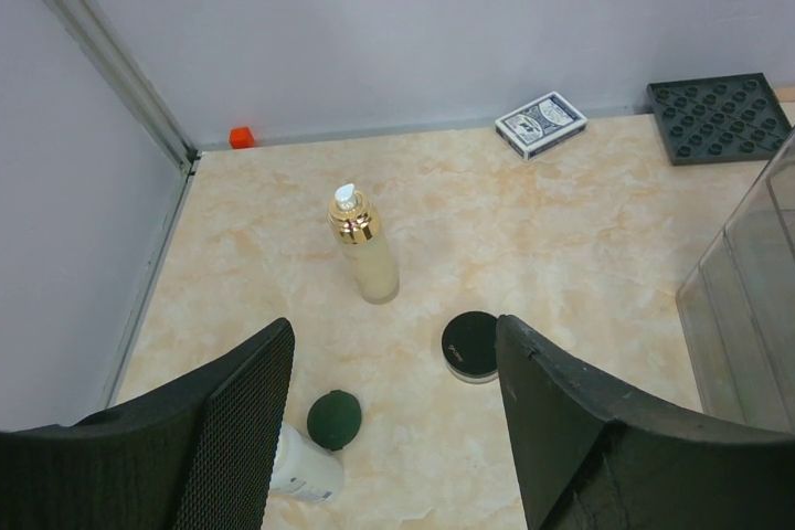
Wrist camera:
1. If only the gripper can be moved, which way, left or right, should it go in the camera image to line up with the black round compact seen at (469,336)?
right
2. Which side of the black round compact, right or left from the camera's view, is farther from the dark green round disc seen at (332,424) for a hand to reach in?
right
